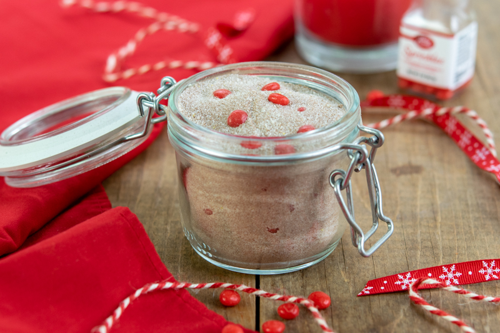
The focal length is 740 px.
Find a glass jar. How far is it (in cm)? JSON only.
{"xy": [262, 180], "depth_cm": 29.0}
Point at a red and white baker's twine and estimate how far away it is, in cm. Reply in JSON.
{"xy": [207, 286], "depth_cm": 30.9}
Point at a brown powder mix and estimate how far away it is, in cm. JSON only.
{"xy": [257, 107], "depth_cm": 31.0}
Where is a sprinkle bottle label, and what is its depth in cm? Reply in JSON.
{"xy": [437, 56], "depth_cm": 44.0}
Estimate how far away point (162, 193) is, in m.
0.380
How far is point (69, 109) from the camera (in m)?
0.386
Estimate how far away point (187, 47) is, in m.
0.492
